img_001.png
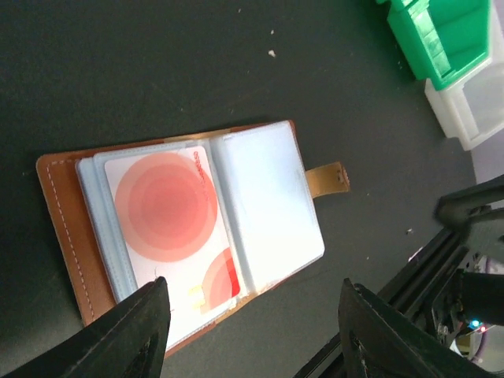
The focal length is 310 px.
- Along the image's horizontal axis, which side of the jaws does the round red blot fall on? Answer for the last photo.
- left
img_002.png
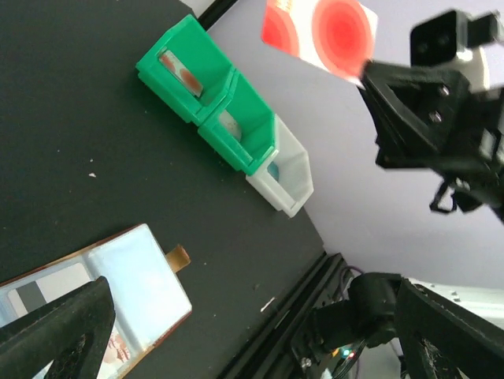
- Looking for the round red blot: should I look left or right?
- right
